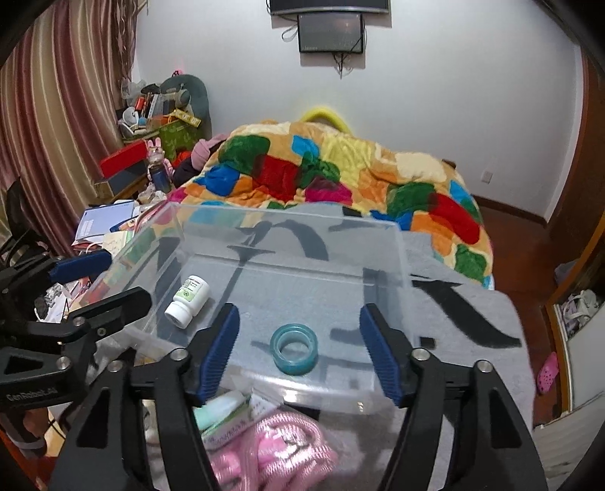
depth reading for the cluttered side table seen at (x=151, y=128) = 125.2 centimetres
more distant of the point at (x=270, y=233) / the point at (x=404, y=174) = the point at (x=404, y=174)
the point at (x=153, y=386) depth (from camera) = 5.9 centimetres
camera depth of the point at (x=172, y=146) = 132.9 centimetres
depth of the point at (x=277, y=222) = 23.2 centimetres
